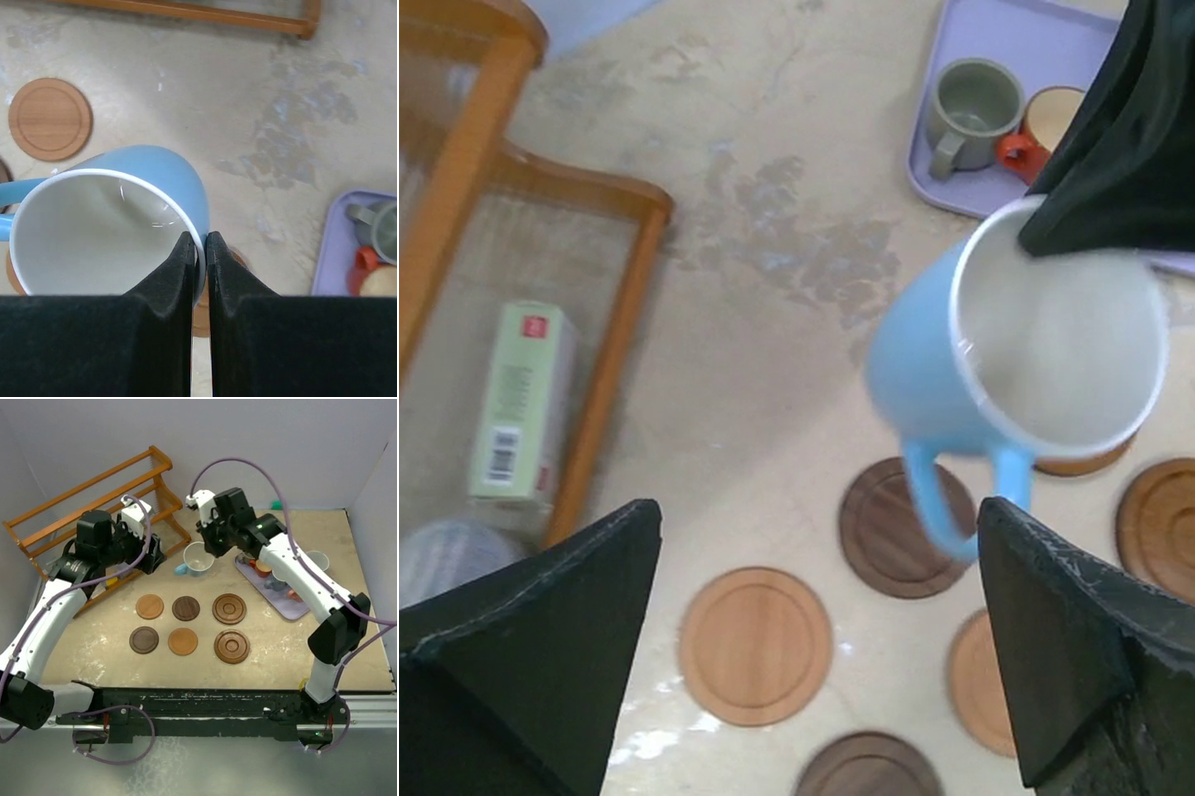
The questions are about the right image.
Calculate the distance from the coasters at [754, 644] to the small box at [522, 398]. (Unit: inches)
7.7 in
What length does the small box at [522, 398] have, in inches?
4.5 in
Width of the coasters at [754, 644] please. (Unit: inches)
3.6 in
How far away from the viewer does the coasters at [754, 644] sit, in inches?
15.1 in
